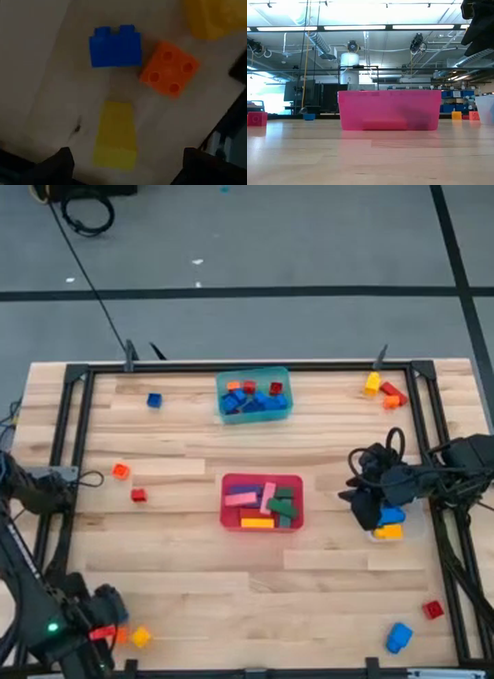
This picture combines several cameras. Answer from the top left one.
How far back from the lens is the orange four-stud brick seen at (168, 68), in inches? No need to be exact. 6in.
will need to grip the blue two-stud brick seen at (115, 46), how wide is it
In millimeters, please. 20mm.
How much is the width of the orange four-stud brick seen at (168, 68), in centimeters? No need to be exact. 3cm.
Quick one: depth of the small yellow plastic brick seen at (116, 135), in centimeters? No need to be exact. 13cm.
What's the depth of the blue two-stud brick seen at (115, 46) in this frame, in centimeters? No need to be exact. 13cm.
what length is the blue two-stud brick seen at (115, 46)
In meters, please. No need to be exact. 0.03m.
